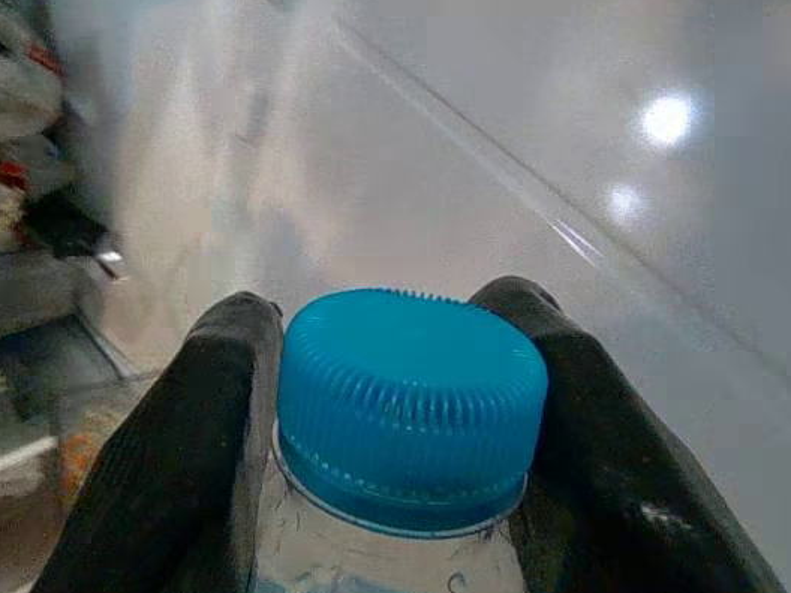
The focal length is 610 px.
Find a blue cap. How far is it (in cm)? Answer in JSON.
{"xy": [409, 402], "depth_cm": 6.1}
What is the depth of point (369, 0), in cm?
26.6
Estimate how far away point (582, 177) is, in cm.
20.7
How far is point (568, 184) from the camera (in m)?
0.211
